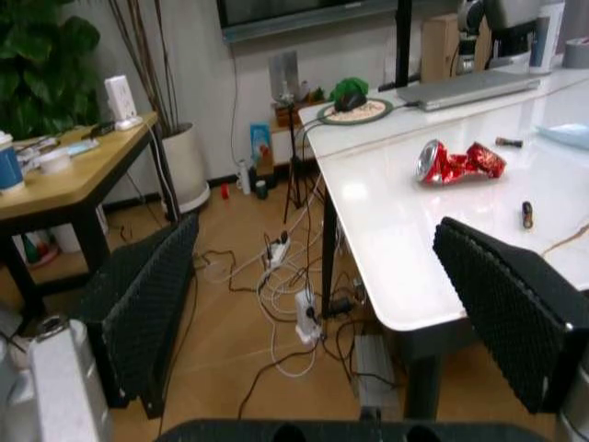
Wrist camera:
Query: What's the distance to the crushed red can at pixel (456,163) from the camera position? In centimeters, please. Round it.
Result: 46 cm
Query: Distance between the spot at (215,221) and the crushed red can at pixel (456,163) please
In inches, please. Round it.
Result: 79 in
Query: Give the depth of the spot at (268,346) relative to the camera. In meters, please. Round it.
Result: 1.35 m
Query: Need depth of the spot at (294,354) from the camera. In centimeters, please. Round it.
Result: 129 cm
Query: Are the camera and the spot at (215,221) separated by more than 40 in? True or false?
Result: true
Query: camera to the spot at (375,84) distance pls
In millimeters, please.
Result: 2598 mm
